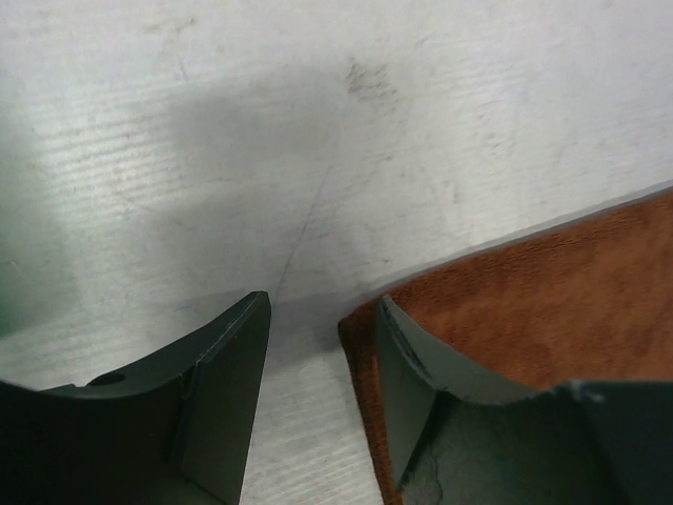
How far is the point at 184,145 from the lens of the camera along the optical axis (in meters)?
0.135

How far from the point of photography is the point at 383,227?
161 mm

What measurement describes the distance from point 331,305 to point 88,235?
0.088m

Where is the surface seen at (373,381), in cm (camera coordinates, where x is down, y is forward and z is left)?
(5.2, 17.5, -1.7)

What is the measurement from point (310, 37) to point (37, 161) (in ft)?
0.311

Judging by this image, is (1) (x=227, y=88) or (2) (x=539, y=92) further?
(2) (x=539, y=92)

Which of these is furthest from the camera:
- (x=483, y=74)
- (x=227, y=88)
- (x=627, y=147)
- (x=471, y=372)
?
(x=627, y=147)

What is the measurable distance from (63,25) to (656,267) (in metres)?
0.262

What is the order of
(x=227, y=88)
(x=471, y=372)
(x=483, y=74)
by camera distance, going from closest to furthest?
(x=471, y=372)
(x=227, y=88)
(x=483, y=74)

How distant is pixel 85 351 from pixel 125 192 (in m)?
0.057

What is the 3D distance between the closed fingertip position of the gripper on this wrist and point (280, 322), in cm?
2.0

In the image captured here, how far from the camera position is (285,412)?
169 millimetres

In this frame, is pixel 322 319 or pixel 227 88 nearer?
pixel 227 88

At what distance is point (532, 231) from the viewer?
7.15 inches

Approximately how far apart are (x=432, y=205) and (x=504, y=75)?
0.058 metres

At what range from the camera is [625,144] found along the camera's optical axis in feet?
0.605

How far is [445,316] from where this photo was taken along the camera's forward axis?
177 mm

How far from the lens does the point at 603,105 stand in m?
0.176

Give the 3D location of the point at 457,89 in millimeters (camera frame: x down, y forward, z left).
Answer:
(-64, 156, -47)

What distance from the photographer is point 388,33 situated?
0.474ft

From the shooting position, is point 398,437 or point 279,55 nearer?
point 398,437

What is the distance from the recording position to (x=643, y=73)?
0.584 ft

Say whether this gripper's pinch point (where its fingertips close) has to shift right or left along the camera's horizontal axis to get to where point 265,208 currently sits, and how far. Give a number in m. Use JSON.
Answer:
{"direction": "left", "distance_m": 0.019}

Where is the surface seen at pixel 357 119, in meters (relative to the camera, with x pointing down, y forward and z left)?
(-0.050, 0.149, -0.008)

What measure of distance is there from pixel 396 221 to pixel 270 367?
76 mm

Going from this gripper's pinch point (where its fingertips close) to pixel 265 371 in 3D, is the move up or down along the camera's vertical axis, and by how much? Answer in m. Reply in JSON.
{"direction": "down", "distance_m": 0.028}

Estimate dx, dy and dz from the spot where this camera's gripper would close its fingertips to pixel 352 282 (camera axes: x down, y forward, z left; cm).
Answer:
(-0.7, 1.4, -1.2)
